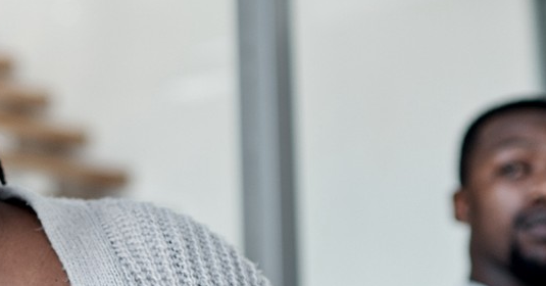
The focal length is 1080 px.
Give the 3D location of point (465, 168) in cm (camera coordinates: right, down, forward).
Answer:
(32, 4, 184)

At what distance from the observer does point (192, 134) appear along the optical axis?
3995 mm

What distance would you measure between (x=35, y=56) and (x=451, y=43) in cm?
236

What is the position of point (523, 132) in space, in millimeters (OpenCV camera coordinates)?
(399, -17, 1780)

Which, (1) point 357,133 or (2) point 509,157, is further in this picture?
(1) point 357,133

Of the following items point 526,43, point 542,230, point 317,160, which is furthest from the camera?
point 526,43

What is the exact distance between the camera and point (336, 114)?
10.7ft

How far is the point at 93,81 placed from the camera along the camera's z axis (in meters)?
4.80

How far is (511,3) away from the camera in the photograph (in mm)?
3959

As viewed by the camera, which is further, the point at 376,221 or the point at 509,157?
the point at 376,221

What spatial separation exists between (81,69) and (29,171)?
0.52 metres

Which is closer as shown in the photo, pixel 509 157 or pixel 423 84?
pixel 509 157

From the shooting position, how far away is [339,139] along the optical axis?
10.6ft

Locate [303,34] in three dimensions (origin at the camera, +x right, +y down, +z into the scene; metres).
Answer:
(0.09, -0.32, 3.19)

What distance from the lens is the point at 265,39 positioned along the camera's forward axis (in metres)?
2.61

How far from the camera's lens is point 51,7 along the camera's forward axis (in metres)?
4.87

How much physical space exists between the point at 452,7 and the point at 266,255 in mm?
1491

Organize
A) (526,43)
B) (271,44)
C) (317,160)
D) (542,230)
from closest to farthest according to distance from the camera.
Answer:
1. (542,230)
2. (271,44)
3. (317,160)
4. (526,43)

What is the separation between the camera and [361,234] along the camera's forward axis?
129 inches

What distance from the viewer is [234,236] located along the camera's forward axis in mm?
3727

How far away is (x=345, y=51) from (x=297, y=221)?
0.83 m

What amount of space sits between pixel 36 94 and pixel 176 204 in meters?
1.44

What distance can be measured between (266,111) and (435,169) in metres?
1.09
